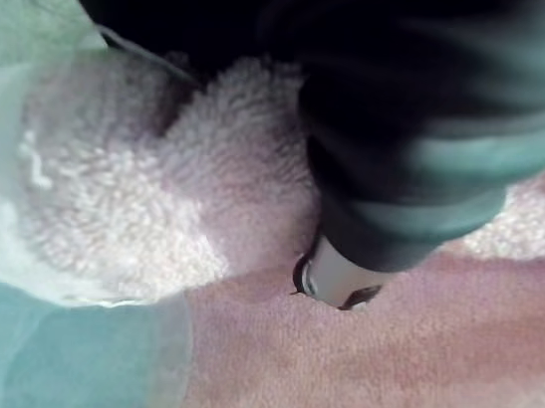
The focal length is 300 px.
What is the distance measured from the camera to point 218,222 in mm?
82

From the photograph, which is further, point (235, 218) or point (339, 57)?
point (235, 218)

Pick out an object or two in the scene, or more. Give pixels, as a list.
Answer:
- fluffy pink towel (124, 214)

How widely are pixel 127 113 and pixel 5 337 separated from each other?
144 mm

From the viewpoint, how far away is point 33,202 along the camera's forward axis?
3.39 inches

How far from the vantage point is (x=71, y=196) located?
0.083m

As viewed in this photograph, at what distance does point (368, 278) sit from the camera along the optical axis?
7.3 cm

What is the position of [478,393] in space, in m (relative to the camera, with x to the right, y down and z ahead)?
(0.079, 0.072, 0.114)

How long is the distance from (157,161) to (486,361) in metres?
0.140

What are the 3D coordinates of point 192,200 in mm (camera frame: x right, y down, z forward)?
(-21, -1, 80)

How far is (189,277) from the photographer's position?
82 mm

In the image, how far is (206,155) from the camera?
0.254 ft

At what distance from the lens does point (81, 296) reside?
0.087 meters

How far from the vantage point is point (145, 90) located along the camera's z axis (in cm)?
8.2

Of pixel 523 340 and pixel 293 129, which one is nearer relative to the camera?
pixel 293 129

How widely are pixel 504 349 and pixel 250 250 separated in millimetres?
112

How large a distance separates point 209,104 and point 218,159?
0.048ft

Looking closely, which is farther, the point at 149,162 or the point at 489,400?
the point at 489,400
